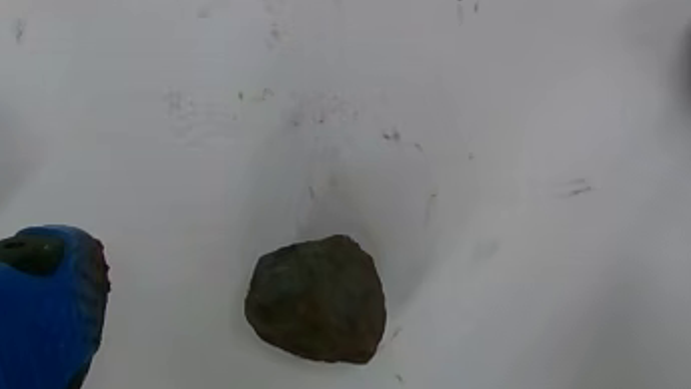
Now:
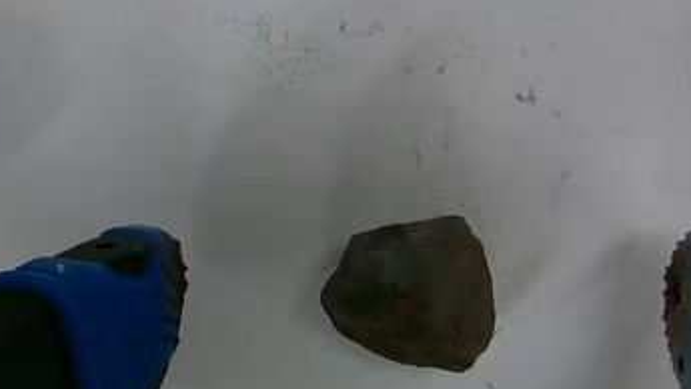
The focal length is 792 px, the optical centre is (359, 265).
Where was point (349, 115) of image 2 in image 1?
[253, 163]
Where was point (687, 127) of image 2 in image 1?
[524, 149]
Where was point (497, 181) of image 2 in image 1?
[378, 206]
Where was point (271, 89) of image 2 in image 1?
[188, 148]
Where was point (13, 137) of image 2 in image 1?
out of view
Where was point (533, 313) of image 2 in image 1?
[423, 312]
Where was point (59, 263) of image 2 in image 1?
on the gripper
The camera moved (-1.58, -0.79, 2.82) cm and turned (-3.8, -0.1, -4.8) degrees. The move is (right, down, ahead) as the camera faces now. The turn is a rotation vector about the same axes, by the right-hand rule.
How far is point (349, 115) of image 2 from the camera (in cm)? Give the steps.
Same point in image 1: (253, 163)
Lens distortion: small
With the camera's turn undone = (253, 163) rotated by (3.8, 0.1, 4.8) degrees = (264, 101)
Shift in x = 264 - 349 = -85 px
Pixels from centre = 264 - 359 = -95 px
Depth = (focal length * move right - pixels from centre * move ahead) / shift = (792 * (-1.58) - (-95) * 2.82) / (-85) = (-1251.36 - (-267.9)) / (-85) = -983.46 / (-85) = 11.6 cm
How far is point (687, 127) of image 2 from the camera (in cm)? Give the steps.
Same point in image 1: (524, 149)
Lens distortion: small
With the camera's turn undone = (524, 149) rotated by (3.8, 0.1, 4.8) degrees = (539, 109)
Shift in x = 539 - 687 = -148 px
Pixels from centre = 539 - 359 = 180 px
Depth = (focal length * move right - pixels from centre * move ahead) / shift = (792 * (-1.58) - 180 * 2.82) / (-148) = (-1251.36 - 507.6) / (-148) = -1758.96 / (-148) = 11.9 cm
